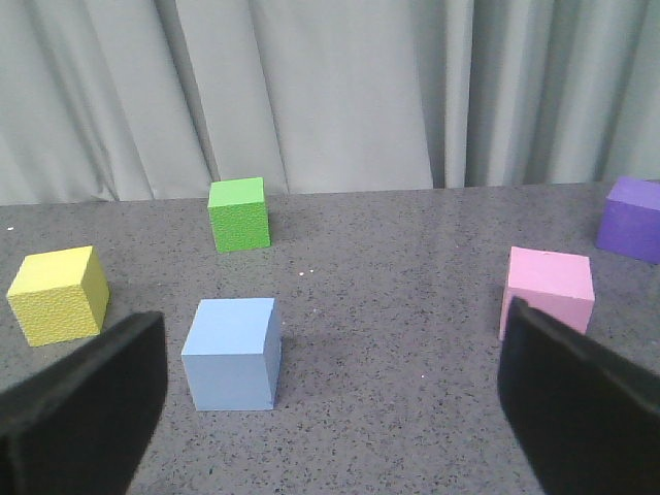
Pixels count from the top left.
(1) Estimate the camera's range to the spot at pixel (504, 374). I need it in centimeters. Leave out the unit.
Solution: 9.9
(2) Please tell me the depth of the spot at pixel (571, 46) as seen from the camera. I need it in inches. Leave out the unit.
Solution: 24.2
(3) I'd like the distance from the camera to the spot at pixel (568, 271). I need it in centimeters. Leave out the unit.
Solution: 41.5
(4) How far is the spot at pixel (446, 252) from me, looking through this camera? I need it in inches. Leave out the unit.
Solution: 21.8
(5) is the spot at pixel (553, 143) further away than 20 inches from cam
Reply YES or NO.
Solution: YES
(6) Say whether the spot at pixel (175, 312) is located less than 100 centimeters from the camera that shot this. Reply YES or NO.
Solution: YES
